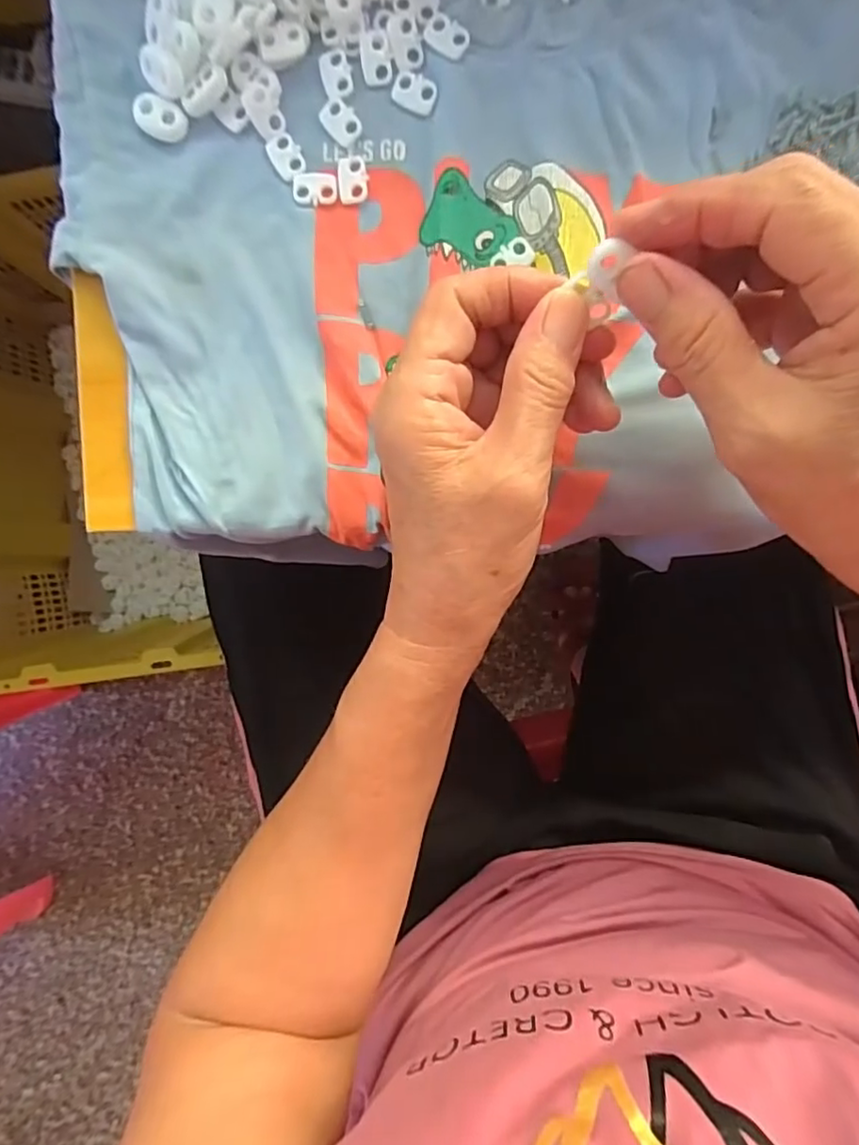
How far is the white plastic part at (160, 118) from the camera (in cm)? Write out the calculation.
Edges: (132, 104), (188, 130)
True size ≈ 2.6 cm
Apparent size = √((188 - 132)² + (130 - 104)²) = 62 px
Focal length ≈ 600 px
Distance from the camera = focal length × true size / apparent size = 600 × 2.6 / 62 = 25.2 cm
